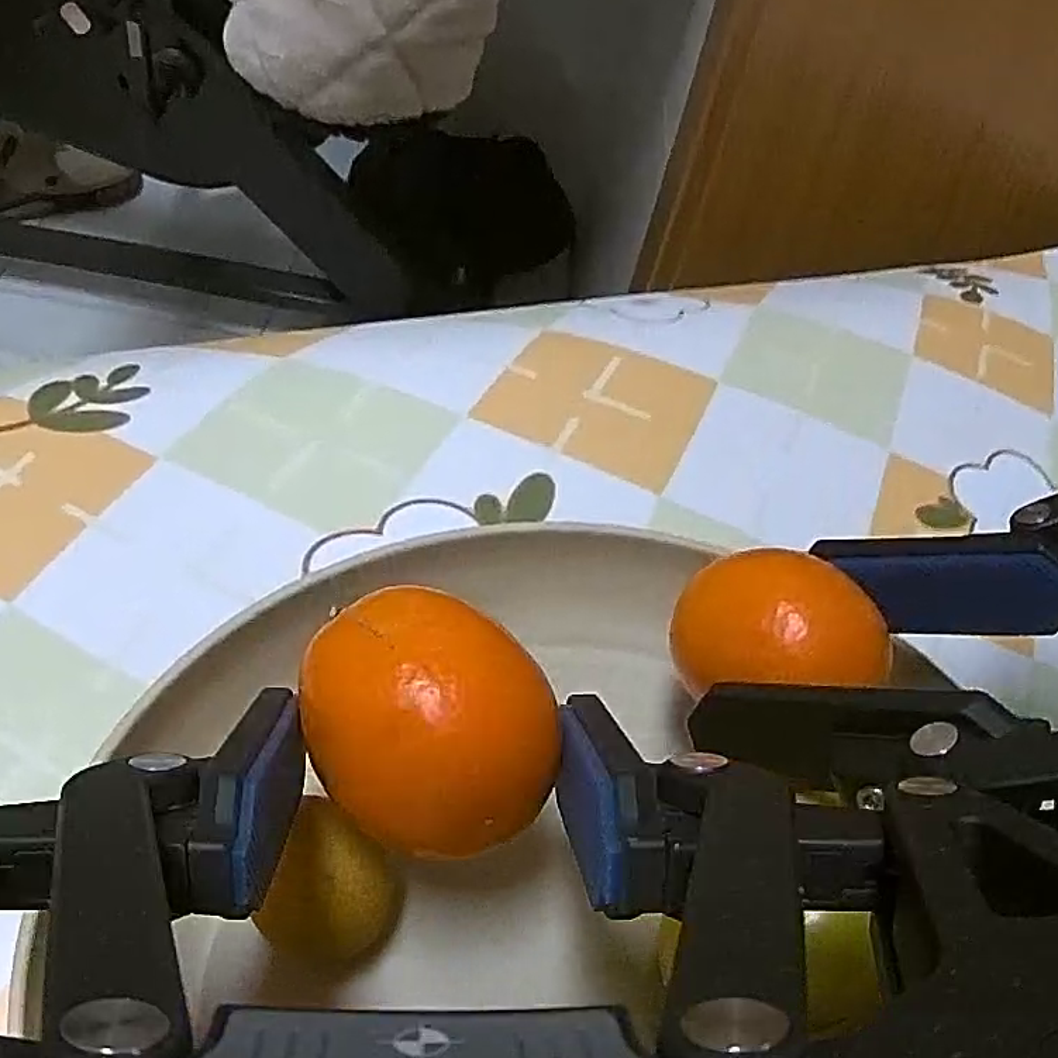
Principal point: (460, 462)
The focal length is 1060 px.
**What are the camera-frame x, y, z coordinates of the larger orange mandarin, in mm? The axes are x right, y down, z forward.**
(1, 33, 138)

